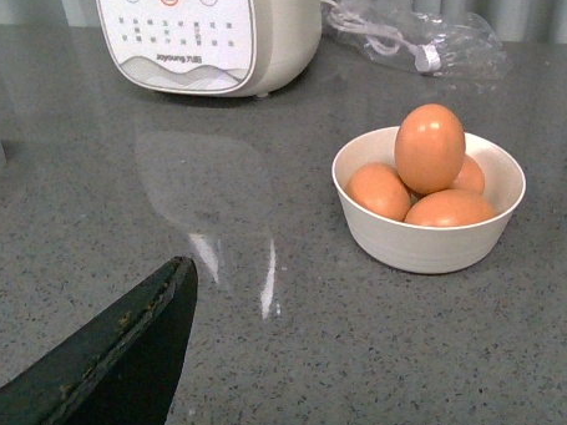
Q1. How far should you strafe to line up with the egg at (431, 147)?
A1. Right by 3.9 cm.

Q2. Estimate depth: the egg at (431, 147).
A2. 28.7 cm.

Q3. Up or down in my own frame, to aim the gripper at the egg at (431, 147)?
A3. Down.

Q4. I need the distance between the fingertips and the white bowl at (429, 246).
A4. 17.9 cm.

